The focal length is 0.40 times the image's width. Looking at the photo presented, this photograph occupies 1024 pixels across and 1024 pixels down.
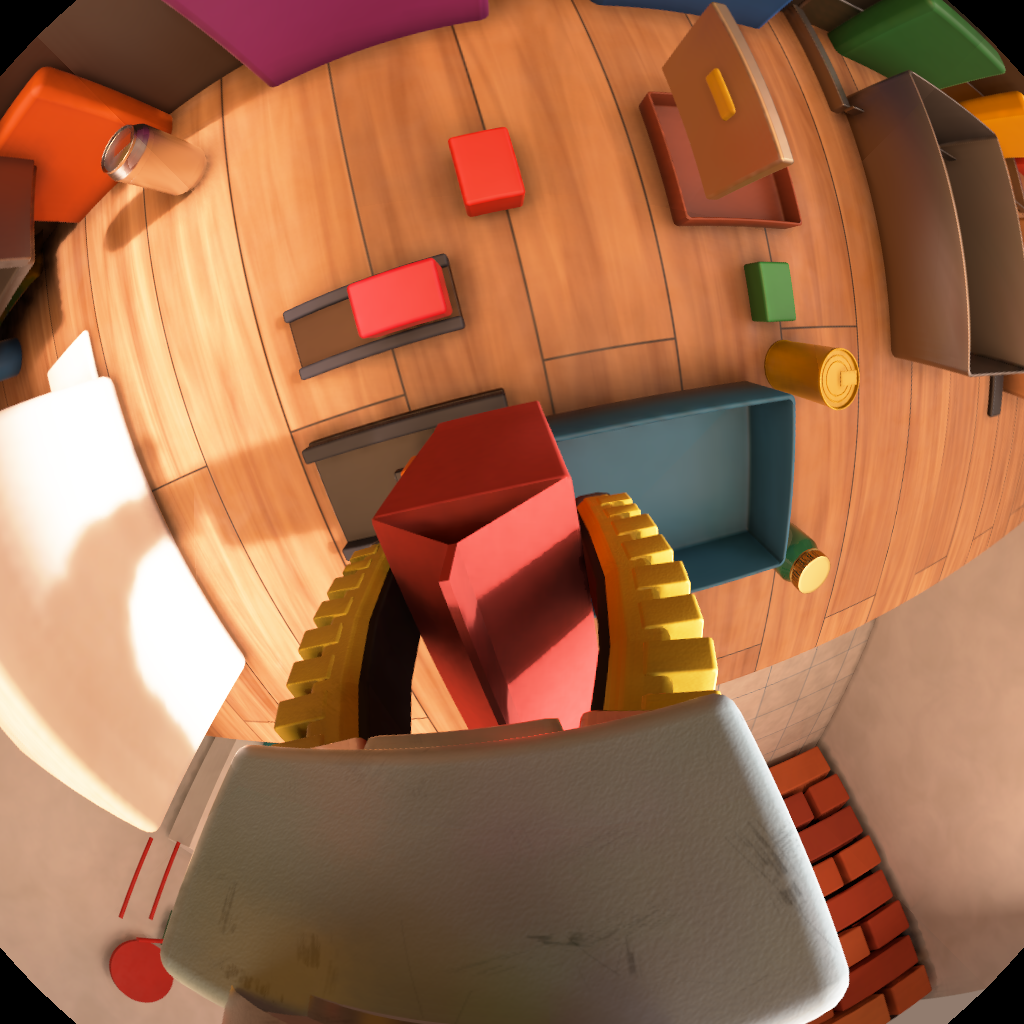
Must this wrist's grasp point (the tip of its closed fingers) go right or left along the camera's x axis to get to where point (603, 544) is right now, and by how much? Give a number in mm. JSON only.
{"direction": "right", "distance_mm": 30}

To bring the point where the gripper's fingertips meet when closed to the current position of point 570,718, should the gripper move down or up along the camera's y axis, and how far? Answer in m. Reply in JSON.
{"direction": "down", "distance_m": 0.058}

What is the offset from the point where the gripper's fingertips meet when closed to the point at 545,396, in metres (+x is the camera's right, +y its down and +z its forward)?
(0.037, -0.122, 0.221)

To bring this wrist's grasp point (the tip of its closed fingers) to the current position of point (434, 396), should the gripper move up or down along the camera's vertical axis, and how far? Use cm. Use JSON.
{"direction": "up", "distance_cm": 12.2}

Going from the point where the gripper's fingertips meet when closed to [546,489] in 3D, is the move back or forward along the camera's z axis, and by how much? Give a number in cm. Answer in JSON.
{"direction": "back", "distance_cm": 3.8}

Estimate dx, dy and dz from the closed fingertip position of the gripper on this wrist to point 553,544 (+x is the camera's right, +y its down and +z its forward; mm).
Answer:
(17, -8, -33)

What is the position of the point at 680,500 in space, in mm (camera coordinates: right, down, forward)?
(178, -12, 403)

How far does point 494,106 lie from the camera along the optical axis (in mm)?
237

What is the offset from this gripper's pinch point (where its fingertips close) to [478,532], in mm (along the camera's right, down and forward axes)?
(-1, -12, -50)

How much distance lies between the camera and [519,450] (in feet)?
0.443

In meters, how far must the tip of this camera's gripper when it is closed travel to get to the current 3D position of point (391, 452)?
0.263

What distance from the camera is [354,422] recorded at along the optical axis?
36.4cm

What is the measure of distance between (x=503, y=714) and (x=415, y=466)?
95 mm

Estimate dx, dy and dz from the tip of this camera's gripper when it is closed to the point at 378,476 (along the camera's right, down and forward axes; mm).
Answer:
(-124, -51, 239)

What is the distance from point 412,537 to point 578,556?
0.156 feet

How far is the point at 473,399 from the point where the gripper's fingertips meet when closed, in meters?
0.232

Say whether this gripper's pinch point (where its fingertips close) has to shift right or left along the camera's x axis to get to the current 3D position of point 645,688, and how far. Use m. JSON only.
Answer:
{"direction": "right", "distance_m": 0.028}

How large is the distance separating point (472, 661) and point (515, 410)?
0.484 ft

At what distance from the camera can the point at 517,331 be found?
1.098ft

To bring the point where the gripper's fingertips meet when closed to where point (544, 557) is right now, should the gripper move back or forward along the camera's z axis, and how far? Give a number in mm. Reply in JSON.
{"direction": "back", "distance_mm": 34}
